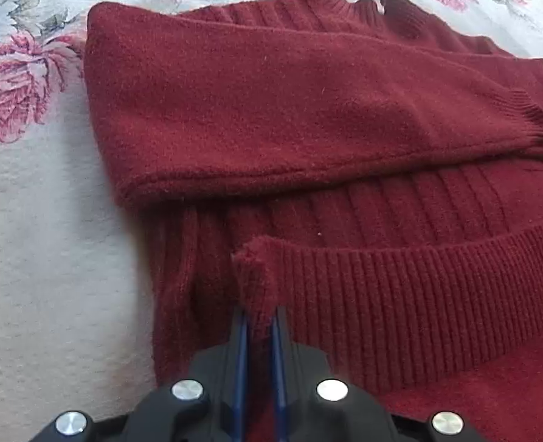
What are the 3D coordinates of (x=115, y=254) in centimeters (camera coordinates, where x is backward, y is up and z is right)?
(-16.3, -1.6, -7.3)

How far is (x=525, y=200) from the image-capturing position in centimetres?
23.7

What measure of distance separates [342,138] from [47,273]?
0.173 meters

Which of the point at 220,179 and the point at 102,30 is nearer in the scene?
the point at 220,179

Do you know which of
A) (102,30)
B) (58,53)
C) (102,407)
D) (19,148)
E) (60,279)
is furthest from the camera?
(58,53)

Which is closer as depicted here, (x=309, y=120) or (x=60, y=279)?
(x=60, y=279)

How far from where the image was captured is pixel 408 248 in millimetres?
183

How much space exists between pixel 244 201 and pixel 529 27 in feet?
2.174

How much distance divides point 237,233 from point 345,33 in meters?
0.205

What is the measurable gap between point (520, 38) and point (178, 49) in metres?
0.533

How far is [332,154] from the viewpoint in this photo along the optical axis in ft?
0.666

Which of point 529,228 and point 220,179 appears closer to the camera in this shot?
point 220,179

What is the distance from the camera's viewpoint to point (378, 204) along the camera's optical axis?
198mm

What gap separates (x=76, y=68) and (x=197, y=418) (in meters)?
0.240

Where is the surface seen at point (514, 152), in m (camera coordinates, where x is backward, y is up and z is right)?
(-0.263, 0.058, 0.206)

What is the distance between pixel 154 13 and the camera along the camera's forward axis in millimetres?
222

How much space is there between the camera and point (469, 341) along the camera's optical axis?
16.6 centimetres

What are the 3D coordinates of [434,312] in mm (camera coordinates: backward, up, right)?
(-166, -44, 80)

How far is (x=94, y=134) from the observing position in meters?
0.179

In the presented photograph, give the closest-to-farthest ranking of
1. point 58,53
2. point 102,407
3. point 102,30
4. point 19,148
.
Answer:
point 102,407
point 19,148
point 102,30
point 58,53

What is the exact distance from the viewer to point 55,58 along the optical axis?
21.6 cm

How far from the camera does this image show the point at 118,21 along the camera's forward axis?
20.4cm

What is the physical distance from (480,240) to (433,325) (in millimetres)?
71
